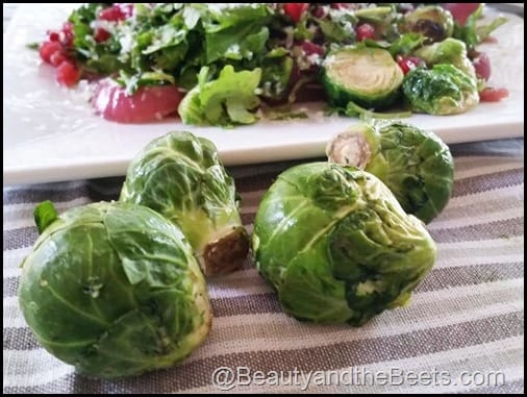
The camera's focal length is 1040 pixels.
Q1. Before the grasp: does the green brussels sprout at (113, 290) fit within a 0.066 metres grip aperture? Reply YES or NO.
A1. YES

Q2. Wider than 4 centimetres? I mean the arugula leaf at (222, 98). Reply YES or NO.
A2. NO

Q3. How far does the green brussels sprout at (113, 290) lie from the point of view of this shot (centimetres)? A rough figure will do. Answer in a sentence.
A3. Along the camera's viewing axis, the green brussels sprout at (113, 290) is 20 centimetres out.

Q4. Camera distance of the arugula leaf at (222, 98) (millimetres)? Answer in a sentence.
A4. The arugula leaf at (222, 98) has a depth from the camera of 302 millimetres.

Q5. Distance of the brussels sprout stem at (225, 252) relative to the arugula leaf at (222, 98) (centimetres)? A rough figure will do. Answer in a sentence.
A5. In the real scene, the arugula leaf at (222, 98) and the brussels sprout stem at (225, 252) are separated by 8 centimetres, point to point.

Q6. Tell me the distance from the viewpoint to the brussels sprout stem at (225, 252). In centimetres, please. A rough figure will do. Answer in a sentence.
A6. From the lens, the brussels sprout stem at (225, 252) is about 24 centimetres away.

